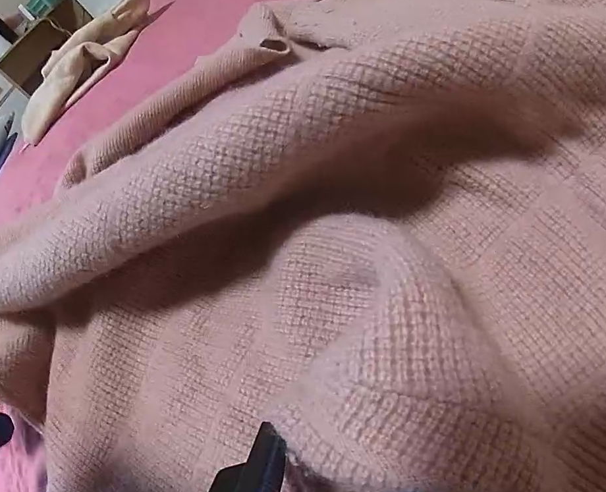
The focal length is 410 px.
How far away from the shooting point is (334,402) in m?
0.096

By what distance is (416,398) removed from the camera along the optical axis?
0.088 m

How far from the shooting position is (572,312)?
0.379 ft

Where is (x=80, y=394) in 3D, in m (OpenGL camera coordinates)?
(-0.127, -0.077, -0.193)

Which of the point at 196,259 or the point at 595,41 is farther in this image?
the point at 196,259

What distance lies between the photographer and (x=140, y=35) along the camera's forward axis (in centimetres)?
59.2

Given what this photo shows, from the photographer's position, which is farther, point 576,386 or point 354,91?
point 354,91

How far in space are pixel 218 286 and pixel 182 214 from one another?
1.73 inches

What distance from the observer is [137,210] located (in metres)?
0.172

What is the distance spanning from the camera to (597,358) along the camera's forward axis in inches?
4.06

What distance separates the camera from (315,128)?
154mm

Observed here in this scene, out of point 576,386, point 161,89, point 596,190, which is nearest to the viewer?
point 576,386

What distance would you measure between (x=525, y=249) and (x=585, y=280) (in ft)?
0.084

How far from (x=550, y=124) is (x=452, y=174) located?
0.169 feet

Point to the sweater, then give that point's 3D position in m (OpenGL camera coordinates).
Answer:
[477, 229], at (0.068, 0.008, -0.150)

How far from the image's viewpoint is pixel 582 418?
0.096m

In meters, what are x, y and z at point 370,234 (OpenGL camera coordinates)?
(0.026, 0.005, -0.155)

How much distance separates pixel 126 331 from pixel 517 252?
19.4 cm
